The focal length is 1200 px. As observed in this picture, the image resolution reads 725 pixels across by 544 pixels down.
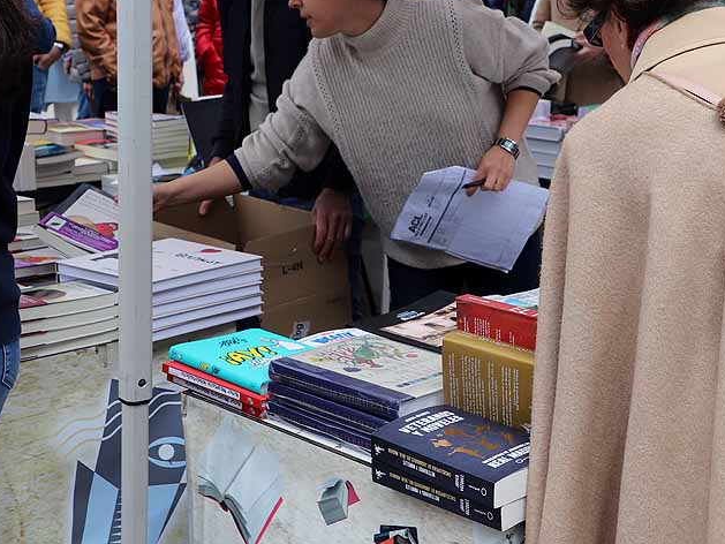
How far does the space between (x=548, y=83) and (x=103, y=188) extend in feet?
4.33

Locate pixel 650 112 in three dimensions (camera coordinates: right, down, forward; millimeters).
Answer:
(359, -199, 1473)

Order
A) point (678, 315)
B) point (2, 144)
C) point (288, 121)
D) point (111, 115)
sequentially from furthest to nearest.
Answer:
point (111, 115)
point (288, 121)
point (2, 144)
point (678, 315)

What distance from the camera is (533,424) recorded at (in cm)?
159

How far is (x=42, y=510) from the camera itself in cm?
242

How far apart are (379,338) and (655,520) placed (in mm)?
752

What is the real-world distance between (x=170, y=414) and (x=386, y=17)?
1011mm

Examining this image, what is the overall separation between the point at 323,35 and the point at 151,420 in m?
0.94

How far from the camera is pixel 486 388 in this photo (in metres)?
1.79

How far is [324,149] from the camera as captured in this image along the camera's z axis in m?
2.88

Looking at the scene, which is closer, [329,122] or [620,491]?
[620,491]

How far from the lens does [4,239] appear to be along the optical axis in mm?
1823

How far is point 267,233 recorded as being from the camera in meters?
3.20

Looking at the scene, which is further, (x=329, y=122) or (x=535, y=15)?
(x=535, y=15)

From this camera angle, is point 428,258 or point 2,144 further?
point 428,258

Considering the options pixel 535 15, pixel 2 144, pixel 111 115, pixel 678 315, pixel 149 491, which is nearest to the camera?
pixel 678 315

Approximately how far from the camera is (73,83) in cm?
657

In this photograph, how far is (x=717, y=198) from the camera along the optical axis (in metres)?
1.42

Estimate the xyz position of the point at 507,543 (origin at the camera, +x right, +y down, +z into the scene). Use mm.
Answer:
(197, 367, 1628)

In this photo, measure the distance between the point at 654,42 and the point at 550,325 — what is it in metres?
0.41

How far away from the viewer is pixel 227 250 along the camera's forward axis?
269 cm

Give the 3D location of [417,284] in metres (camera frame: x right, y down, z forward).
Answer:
(0.14, 0.03, 2.93)

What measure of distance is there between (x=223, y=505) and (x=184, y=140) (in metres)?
2.15
